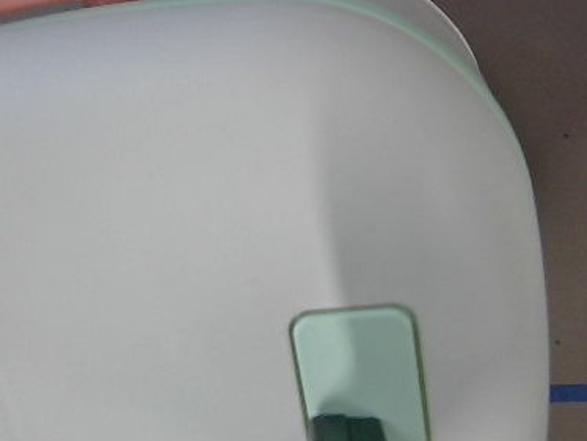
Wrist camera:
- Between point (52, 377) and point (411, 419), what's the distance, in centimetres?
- Close to 8 cm.
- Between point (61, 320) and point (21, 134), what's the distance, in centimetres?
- Close to 4 cm.
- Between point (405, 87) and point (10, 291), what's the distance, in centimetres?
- Close to 9 cm.
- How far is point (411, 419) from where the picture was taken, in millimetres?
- Maybe 153 mm.
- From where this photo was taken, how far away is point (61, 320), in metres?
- The depth is 0.16 m.
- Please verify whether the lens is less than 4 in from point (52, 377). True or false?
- False
